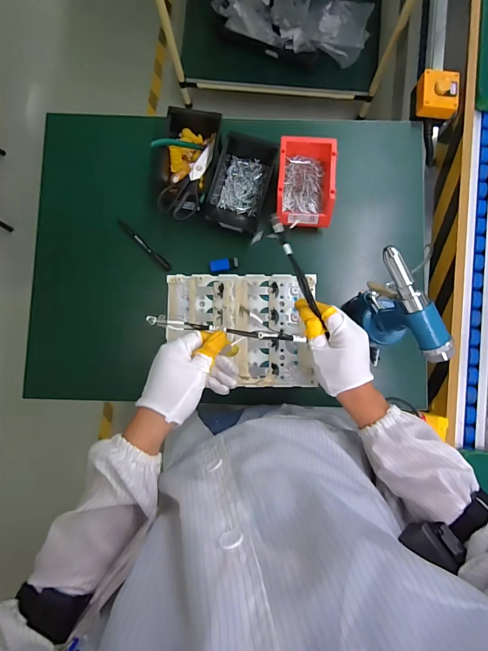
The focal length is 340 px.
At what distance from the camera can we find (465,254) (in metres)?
0.681

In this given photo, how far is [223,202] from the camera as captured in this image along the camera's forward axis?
2.372ft

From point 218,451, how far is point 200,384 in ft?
0.281

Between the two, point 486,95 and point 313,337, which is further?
point 486,95

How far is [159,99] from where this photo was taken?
1665 mm

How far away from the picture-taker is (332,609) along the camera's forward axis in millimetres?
208

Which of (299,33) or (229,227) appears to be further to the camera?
(299,33)

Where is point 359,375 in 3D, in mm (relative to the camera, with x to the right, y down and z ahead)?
(149, 65, 433)

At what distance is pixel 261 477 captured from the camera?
337 mm

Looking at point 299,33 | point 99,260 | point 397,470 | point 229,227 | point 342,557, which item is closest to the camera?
point 342,557

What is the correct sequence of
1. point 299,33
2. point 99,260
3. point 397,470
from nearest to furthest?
point 397,470 → point 99,260 → point 299,33

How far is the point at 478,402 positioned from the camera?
0.673 m

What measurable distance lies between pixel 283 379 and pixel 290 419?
7.7 cm

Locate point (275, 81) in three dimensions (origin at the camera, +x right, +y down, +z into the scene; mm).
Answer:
(147, -1091, 1544)

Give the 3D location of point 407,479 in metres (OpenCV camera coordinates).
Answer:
(0.190, 0.178, 0.388)

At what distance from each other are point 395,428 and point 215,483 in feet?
0.713

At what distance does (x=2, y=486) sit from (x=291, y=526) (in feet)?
5.339

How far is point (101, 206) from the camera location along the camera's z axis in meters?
0.774

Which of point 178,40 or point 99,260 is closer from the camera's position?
point 99,260

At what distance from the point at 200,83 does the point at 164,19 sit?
0.970ft

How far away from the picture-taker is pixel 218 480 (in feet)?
1.164

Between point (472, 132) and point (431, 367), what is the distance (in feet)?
1.660

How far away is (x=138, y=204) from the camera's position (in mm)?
805
